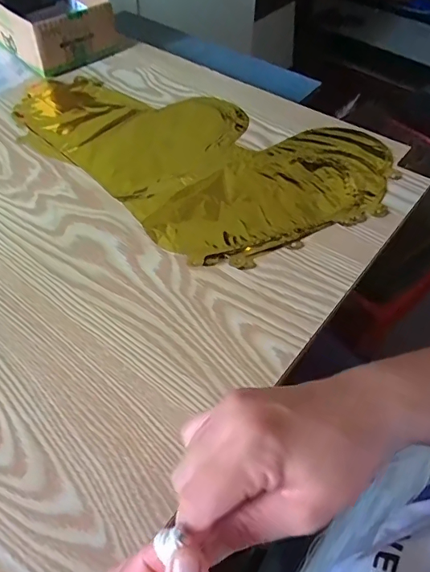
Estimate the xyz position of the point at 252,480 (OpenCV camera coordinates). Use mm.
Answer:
(17, 88, 208)

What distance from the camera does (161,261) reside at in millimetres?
415

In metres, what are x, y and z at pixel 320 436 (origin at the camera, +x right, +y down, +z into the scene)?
(0.049, 0.070, 0.215)

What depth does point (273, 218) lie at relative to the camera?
0.44 meters

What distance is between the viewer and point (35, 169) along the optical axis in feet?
1.64

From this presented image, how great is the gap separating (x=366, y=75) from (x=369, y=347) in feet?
6.94

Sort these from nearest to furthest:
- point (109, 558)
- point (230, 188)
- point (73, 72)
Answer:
point (109, 558) < point (230, 188) < point (73, 72)

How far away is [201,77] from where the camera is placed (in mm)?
619

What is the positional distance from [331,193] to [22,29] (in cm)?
46.9

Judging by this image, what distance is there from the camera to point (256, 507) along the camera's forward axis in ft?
0.72

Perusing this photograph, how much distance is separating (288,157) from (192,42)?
0.33 metres

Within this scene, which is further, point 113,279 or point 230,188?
point 230,188

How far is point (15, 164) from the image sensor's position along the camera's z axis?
506mm

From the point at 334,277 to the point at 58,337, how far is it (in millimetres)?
242

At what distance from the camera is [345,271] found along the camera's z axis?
16.08 inches

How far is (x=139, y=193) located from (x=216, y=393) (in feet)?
0.77

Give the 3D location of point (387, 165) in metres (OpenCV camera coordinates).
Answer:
(0.191, -0.133, 0.504)

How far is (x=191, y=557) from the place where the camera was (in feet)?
0.65

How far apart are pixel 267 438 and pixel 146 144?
407 mm

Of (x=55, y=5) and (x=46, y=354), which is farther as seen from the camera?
(x=55, y=5)

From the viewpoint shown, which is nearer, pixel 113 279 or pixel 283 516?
pixel 283 516

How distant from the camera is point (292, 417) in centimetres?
21.9

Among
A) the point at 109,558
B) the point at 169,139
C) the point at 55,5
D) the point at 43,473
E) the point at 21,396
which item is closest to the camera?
the point at 109,558
